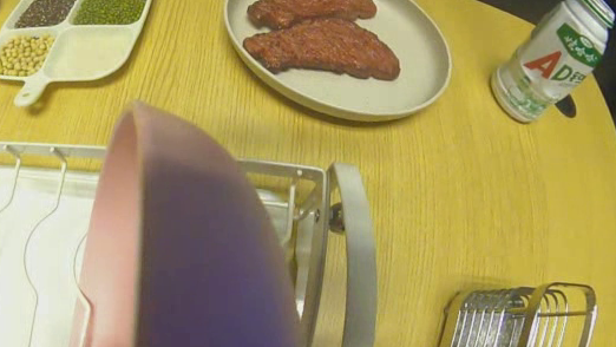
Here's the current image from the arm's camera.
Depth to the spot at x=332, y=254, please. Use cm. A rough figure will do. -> 27 cm
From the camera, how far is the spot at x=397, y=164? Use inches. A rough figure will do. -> 12 in
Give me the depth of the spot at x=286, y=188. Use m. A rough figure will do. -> 0.27 m
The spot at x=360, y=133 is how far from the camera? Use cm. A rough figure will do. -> 31 cm
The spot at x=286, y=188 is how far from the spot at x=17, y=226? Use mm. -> 203 mm
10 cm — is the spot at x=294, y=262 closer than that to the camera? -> No
